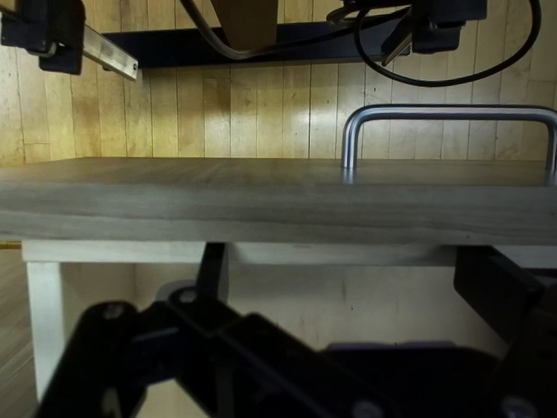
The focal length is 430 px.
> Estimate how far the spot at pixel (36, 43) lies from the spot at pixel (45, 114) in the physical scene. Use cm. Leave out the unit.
87.1
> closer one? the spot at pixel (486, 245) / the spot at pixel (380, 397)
spot at pixel (380, 397)
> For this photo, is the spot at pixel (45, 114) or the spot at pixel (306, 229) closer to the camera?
spot at pixel (306, 229)
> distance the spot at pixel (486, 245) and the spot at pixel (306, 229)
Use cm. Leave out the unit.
6.2
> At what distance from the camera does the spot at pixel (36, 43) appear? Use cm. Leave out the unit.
19.9
